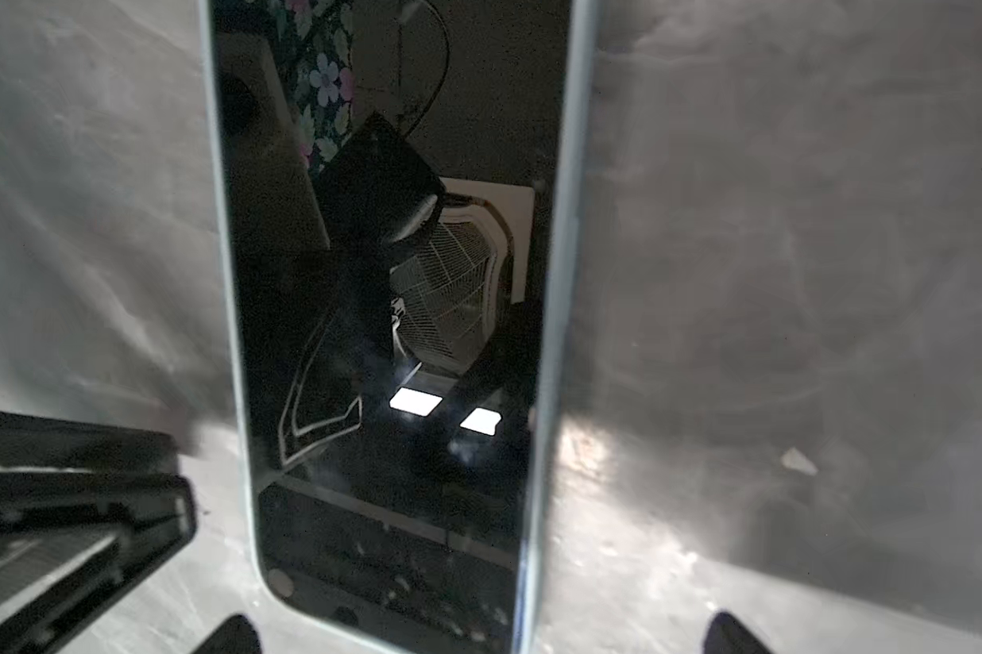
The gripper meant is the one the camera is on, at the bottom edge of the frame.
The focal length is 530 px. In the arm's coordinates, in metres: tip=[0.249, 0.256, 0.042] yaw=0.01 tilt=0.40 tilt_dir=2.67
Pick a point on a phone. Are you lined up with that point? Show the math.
Phone: pixel (400, 0)
Where the gripper would land: (507, 547)
Gap right in the image: about -0.022 m
Gap up in the image: about 0.102 m
Image right, in the arm's axes = (cos(yaw), sin(yaw)) = (cos(0.01), sin(0.01)) = (1.000, 0.010)
Image up, in the arm's axes = (-sin(yaw), cos(yaw)) = (-0.010, 1.000)
Move = gap right * image right + gap up * image up = -0.022 * (1.000, 0.010) + 0.102 * (-0.010, 1.000) = (-0.023, 0.102) m
Goal = tip + move = (0.249, 0.256) + (-0.023, 0.102) = (0.226, 0.358) m
Distance to move = sqrt((-0.023)^2 + 0.102^2) = 0.105 m
Lined up (within 0.02 m)? 0.105 >= 0.02, so no
